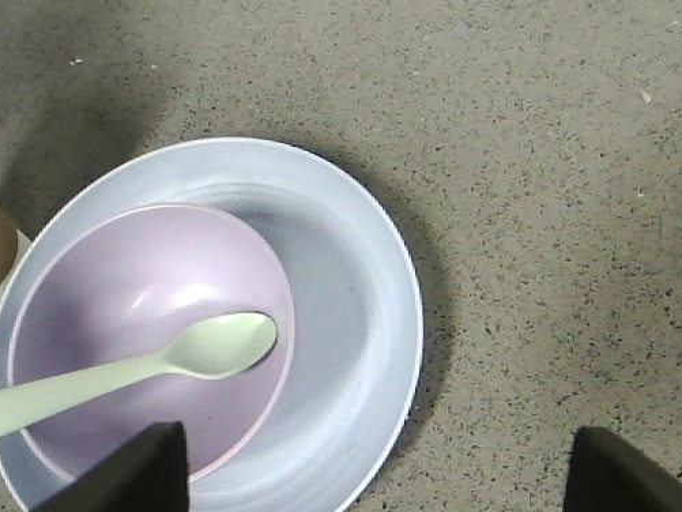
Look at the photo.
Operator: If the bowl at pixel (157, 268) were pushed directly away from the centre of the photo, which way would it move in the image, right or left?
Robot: left
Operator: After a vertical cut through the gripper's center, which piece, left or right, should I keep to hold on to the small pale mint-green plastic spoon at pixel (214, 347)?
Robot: left
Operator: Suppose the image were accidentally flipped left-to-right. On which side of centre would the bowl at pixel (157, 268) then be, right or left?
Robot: right
